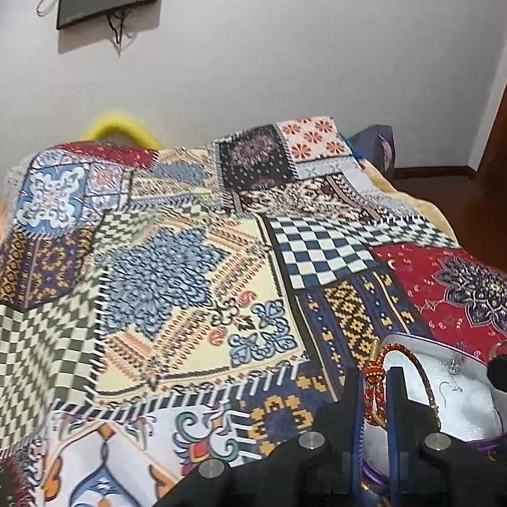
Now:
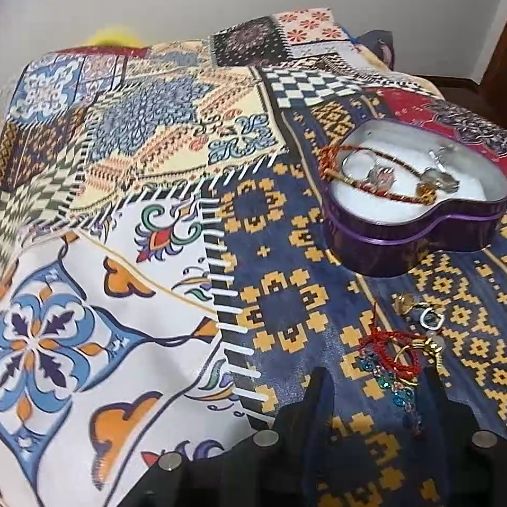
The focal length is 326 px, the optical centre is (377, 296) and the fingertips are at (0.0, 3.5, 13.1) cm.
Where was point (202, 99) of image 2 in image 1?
[214, 273]
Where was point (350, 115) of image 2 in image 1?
[364, 305]
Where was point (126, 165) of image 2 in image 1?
[147, 351]
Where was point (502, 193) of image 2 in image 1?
out of view
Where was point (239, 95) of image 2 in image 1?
[251, 270]
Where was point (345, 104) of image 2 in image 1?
[358, 286]
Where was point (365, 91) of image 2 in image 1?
[376, 259]
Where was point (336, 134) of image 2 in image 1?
[353, 333]
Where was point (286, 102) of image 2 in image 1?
[299, 281]
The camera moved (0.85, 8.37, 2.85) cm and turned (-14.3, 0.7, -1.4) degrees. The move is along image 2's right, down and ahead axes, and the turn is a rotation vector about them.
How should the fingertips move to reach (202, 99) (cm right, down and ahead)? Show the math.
Same point in image 1: (214, 273)
Lens distortion: too large to triangulate
Depth: about 21.5 cm
Right of the camera: about -15.2 cm
Down from the camera: about -17.0 cm
From the fingertips = (right, down, depth) - fingertips = (-15.2, -17.0, 21.5) - (0.0, 3.5, 13.1) = (-15.2, -20.5, 8.4) cm
Would closing now pinch that exact spot? no
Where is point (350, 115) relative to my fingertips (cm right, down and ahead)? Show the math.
Same point in image 1: (364, 305)
Lens distortion: too large to triangulate
Depth: about 23.0 cm
Right of the camera: about -2.1 cm
Down from the camera: about -14.3 cm
From the fingertips = (right, down, depth) - fingertips = (-2.1, -14.3, 23.0) - (0.0, 3.5, 13.1) = (-2.1, -17.8, 9.9) cm
Would closing now pinch that exact spot? no
